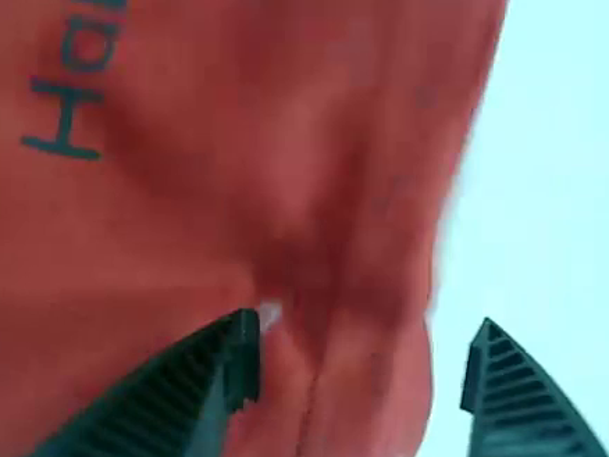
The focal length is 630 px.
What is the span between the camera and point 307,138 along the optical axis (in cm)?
15.1

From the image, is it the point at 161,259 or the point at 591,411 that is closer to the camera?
the point at 161,259

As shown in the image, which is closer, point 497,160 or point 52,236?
point 52,236

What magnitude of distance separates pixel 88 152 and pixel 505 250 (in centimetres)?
11.9

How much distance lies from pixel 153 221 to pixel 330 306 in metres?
0.046

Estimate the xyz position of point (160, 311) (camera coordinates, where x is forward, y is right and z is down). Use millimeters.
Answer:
(144, -33, 19)

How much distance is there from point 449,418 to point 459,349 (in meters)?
0.020

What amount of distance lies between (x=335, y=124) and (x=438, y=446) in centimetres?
9.6

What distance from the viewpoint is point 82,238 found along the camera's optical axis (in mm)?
141

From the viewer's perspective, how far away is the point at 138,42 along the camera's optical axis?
0.143m

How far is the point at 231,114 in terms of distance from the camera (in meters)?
0.148

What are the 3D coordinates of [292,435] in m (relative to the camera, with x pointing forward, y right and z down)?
(0.145, -0.003, 0.048)

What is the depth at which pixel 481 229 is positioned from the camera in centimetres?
18.3

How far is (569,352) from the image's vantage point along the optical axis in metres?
0.190

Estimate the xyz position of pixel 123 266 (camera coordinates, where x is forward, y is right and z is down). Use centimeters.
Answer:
(14.3, -4.2, 0.9)

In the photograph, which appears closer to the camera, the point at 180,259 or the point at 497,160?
the point at 180,259

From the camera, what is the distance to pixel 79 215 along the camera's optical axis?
0.141 metres

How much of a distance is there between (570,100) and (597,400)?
9.1cm

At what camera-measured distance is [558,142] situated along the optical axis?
0.190 metres

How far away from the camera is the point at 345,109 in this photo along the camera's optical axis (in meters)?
0.153
